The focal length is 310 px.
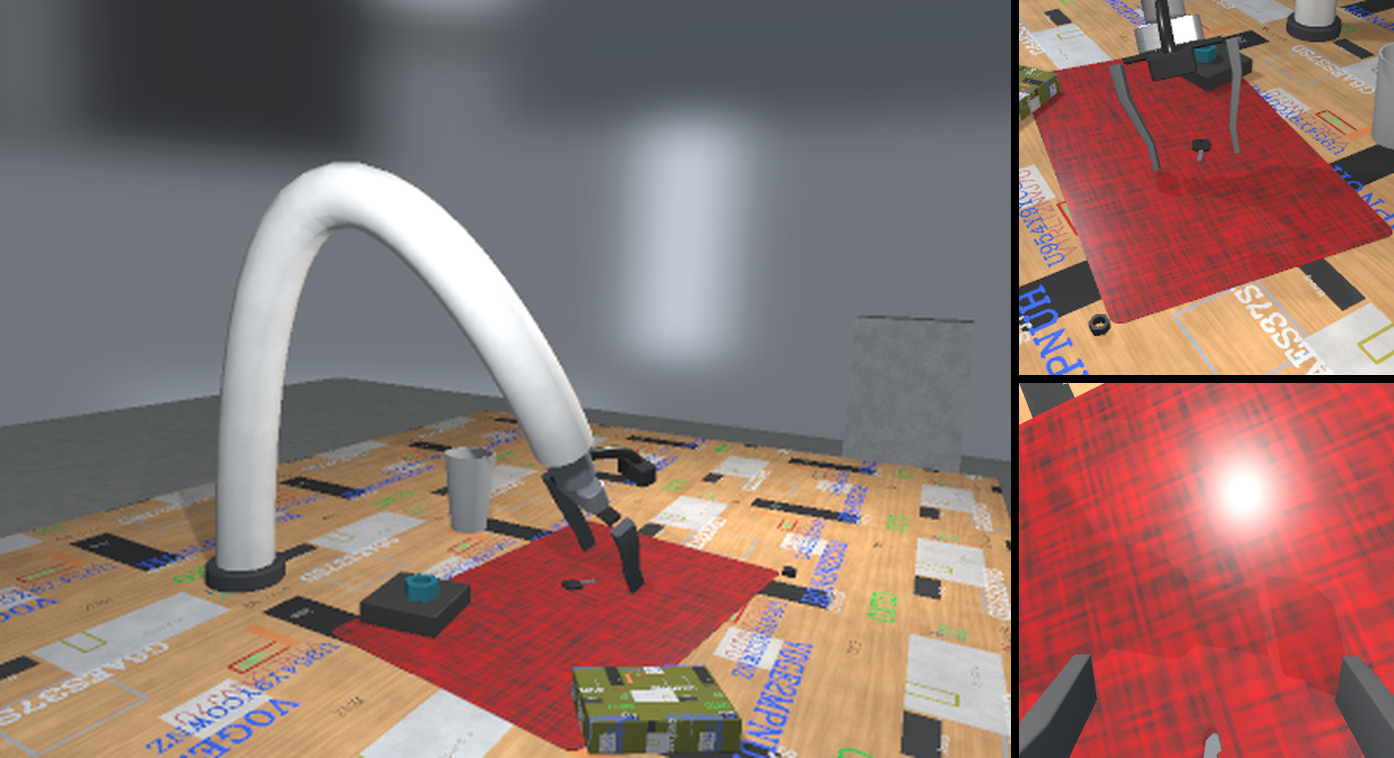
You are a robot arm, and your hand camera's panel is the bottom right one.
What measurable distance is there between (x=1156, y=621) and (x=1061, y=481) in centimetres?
9.5

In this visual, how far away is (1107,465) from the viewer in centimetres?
16.2

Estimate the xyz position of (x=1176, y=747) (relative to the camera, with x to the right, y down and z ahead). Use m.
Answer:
(-0.012, 0.070, 0.122)

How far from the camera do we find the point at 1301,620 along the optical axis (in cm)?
12.3

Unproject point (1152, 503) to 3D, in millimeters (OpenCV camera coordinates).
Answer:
(-27, -33, 150)

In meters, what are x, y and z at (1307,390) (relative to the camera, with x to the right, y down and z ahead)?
(0.048, -0.086, 0.146)

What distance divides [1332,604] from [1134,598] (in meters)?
0.085

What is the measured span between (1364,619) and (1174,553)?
0.275 ft

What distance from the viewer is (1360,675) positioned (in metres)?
0.095

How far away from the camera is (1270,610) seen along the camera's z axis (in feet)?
0.414

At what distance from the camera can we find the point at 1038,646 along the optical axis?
0.145m

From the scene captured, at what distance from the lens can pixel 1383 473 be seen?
12.9 centimetres

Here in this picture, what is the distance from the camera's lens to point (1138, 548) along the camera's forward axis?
14.6 centimetres

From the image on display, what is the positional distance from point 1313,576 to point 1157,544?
2.81 inches

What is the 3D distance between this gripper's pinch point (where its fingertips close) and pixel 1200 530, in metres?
0.066

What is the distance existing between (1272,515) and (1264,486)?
14 millimetres

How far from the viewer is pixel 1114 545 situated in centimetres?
14.9

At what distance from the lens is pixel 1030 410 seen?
18.5 cm

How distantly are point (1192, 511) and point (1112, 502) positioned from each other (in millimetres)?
43
